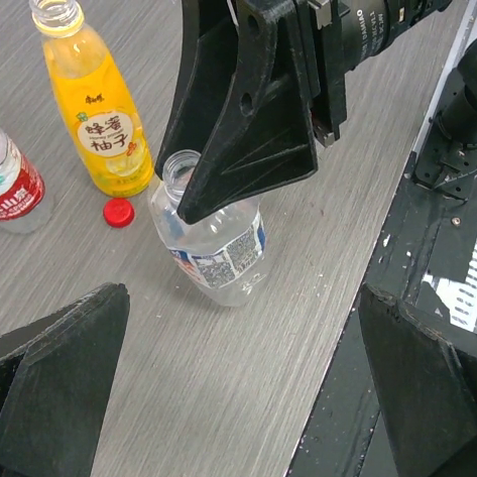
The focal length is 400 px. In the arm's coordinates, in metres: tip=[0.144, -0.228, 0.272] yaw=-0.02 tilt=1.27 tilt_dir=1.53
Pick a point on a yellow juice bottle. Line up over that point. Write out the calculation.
Yellow juice bottle: pixel (99, 111)
Spot straight below the gripper: (228, 363)
Error right in the picture ≈ -0.109 m
Error up in the picture ≈ 0.175 m
Picture right, in the arm's axes = (cos(yaw), sin(yaw)) = (cos(-0.02), sin(-0.02)) = (1.000, -0.020)
Picture up, in the arm's axes = (-sin(yaw), cos(yaw)) = (0.020, 1.000)
Move = error right × picture right + error up × picture up = -0.109 × (1.000, -0.020) + 0.175 × (0.020, 1.000) = (-0.105, 0.177) m
Goal = tip + move = (0.144, -0.228) + (-0.105, 0.177) = (0.039, -0.051) m
Distance to move = √((-0.105)² + 0.177²) = 0.206 m
Already lined up (within 0.02 m)? 0.206 ≥ 0.02, so no
